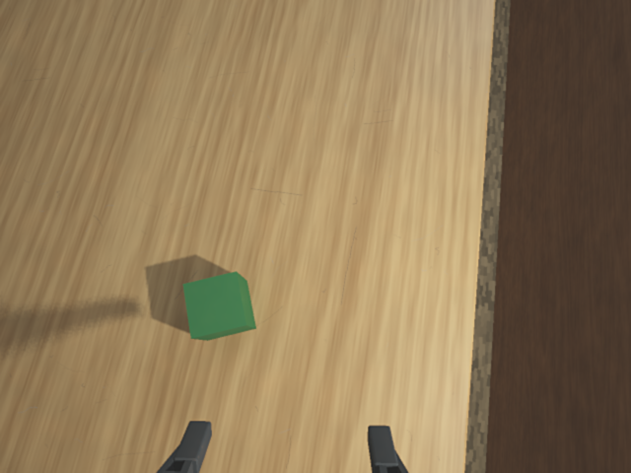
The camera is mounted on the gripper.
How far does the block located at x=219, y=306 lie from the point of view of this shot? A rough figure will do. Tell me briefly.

About 284 millimetres from the camera.

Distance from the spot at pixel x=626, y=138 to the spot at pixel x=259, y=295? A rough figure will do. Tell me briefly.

698 millimetres or so.

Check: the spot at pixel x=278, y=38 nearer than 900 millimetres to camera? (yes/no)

Yes.

